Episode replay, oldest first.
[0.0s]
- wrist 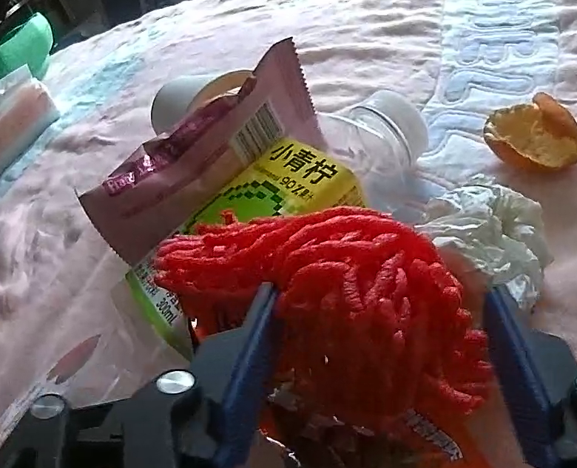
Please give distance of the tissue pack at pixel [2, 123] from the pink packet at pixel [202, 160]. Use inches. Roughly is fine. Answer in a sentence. The segment joining the tissue pack at pixel [2, 123] and the pink packet at pixel [202, 160] has a length of 18 inches.
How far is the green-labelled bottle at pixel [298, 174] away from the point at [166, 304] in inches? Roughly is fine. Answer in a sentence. The real-world distance between the green-labelled bottle at pixel [298, 174] and the point at [166, 304] is approximately 3 inches.
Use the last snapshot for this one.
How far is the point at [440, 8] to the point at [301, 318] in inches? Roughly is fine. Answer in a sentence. The segment joining the point at [440, 8] and the point at [301, 318] has a length of 13 inches.
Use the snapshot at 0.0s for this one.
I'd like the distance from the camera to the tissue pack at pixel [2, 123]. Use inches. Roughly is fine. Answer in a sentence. Along the camera's viewing axis, the tissue pack at pixel [2, 123] is 20 inches out.
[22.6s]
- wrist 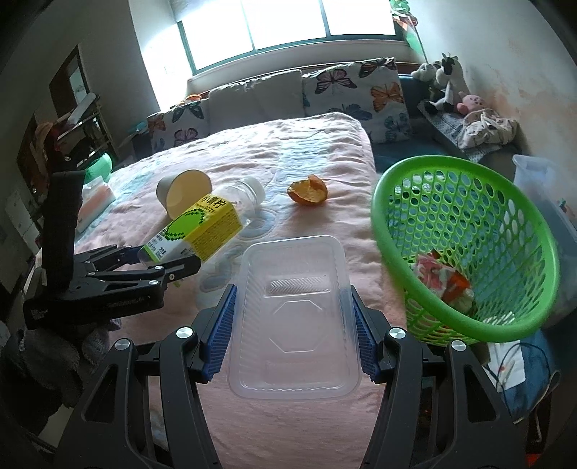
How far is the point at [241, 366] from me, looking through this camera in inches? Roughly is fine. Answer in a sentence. Along the camera's viewing axis, the point at [241, 366] is 3 inches out.
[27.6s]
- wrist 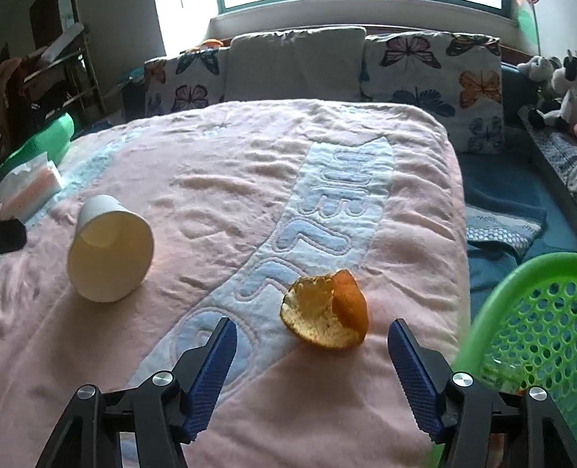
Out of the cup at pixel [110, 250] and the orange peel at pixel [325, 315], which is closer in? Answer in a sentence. Of the cup at pixel [110, 250] and the orange peel at pixel [325, 315], the camera is closer to the orange peel.
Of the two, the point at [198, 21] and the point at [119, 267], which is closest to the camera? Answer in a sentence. Of the two, the point at [198, 21] and the point at [119, 267], the one nearest the camera is the point at [119, 267].
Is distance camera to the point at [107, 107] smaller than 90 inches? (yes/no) yes
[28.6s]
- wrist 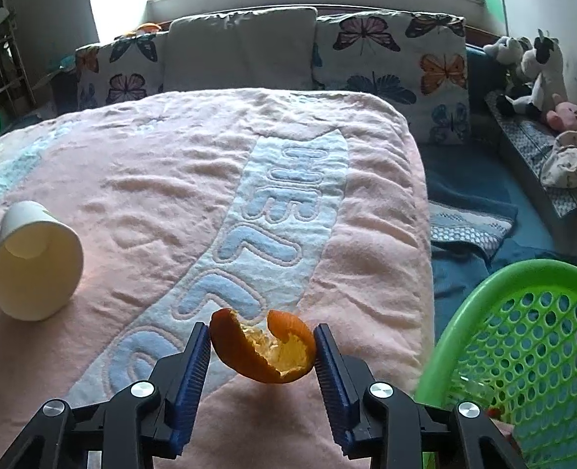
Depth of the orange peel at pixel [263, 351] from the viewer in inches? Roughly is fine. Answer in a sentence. Looking through the camera, the orange peel at pixel [263, 351] is about 4 inches away.
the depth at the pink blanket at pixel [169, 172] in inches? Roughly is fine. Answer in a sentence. The pink blanket at pixel [169, 172] appears at a camera distance of 11 inches.
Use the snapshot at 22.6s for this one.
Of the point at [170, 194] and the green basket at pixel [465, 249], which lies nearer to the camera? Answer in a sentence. Of the point at [170, 194] and the green basket at pixel [465, 249], nearest the camera position is the point at [170, 194].
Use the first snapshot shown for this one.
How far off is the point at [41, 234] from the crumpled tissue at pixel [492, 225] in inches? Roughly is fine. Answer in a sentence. Going straight from the crumpled tissue at pixel [492, 225] to the point at [41, 234] covers 14 inches.
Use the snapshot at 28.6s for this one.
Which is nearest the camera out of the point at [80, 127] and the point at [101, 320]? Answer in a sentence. Of the point at [80, 127] and the point at [101, 320], the shallower in depth is the point at [101, 320].
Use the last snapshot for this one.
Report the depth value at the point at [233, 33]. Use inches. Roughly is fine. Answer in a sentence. The range from the camera to the point at [233, 33] is 36 inches.
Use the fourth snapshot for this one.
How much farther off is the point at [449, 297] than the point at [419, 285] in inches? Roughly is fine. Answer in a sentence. The depth of the point at [449, 297] minus the depth of the point at [419, 285] comes out to 13 inches.
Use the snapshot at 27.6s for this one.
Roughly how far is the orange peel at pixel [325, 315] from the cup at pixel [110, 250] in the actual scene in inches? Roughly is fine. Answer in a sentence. The distance from the orange peel at pixel [325, 315] to the cup at pixel [110, 250] is 6 inches.
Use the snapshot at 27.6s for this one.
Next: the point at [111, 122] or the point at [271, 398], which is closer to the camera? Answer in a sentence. Of the point at [111, 122] and the point at [271, 398], the camera is closer to the point at [271, 398].
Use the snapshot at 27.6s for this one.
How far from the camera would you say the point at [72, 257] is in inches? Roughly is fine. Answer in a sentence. The camera sees the point at [72, 257] at a depth of 6 inches.
